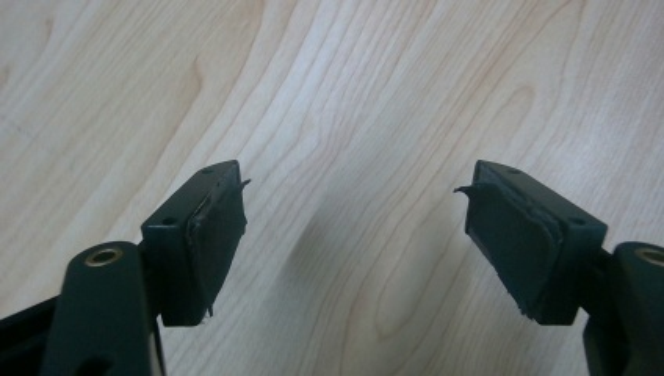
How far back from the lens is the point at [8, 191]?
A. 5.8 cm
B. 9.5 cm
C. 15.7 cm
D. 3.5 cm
C
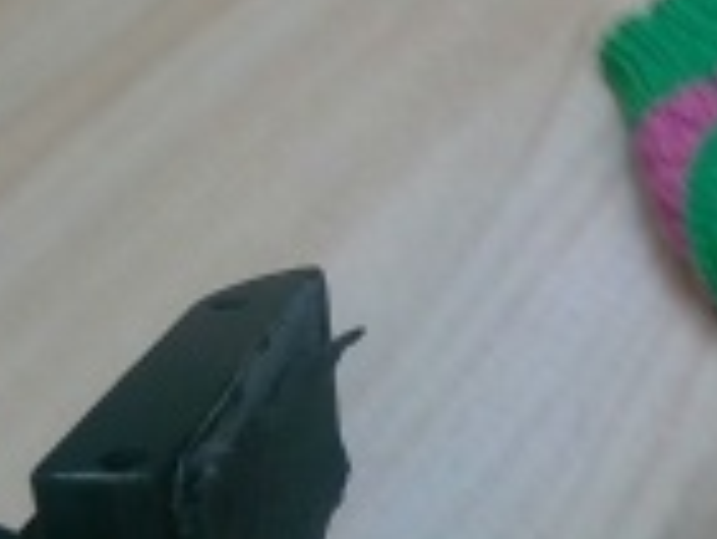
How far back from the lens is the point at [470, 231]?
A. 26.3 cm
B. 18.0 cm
B
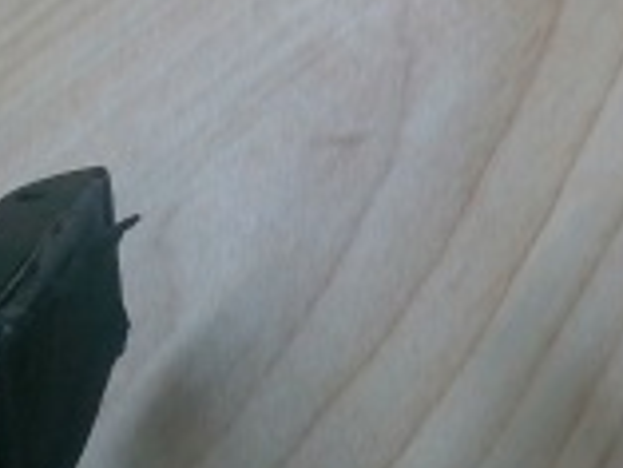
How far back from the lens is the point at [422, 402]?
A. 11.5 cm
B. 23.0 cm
A
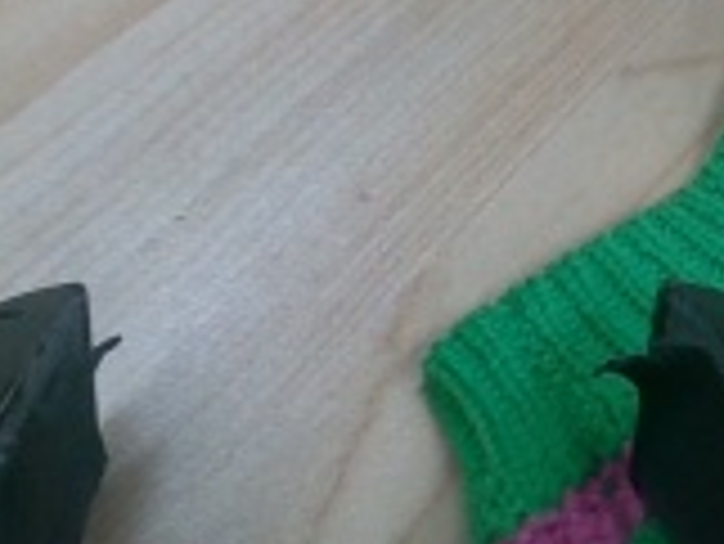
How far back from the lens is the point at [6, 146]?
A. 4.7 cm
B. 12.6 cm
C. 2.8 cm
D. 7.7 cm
B
